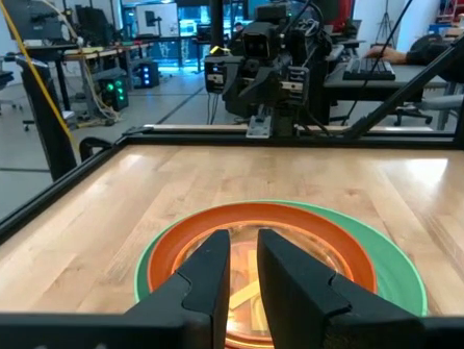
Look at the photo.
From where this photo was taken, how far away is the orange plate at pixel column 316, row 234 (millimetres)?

348 mm

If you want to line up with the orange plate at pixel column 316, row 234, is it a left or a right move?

right

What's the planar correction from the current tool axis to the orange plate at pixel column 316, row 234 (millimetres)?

right by 97 mm, down by 106 mm

